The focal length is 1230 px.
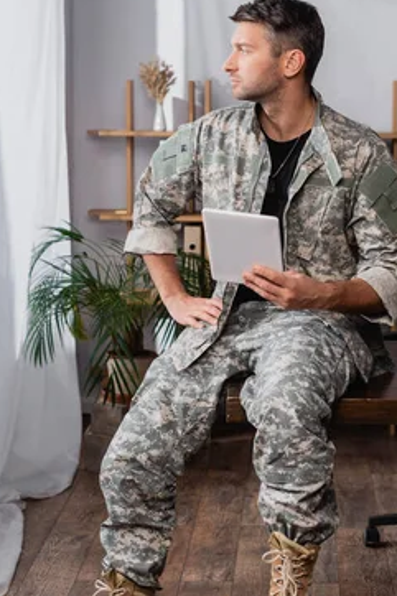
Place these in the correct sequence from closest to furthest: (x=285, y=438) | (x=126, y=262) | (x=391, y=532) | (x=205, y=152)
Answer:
(x=285, y=438)
(x=205, y=152)
(x=391, y=532)
(x=126, y=262)

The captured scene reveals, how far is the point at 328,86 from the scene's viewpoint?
4.94m

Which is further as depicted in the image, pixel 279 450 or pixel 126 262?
pixel 126 262

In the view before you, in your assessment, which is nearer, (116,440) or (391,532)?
(116,440)

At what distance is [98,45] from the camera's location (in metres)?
4.96

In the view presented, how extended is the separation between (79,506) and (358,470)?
3.36 feet

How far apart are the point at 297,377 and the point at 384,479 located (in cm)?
181

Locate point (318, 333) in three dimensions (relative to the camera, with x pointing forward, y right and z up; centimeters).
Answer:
(269, 26, -8)

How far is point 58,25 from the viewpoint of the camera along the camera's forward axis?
174 inches

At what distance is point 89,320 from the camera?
4996 millimetres

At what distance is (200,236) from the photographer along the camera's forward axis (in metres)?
4.78

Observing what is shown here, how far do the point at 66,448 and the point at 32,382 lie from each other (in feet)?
0.98

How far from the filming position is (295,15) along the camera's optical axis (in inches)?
112

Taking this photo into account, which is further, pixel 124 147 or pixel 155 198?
pixel 124 147

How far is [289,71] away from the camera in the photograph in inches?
112

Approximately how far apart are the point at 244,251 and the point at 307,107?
0.50 meters

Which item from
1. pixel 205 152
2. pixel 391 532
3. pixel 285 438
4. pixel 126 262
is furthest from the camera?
pixel 126 262

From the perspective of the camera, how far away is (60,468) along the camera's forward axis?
4211 mm

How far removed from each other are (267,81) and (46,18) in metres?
1.62

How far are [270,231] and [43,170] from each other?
176 centimetres

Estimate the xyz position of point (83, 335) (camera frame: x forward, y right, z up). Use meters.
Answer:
(4.36, -0.41, -0.13)

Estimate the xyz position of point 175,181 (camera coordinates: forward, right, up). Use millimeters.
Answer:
(2956, -55, 279)

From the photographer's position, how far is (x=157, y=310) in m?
4.31
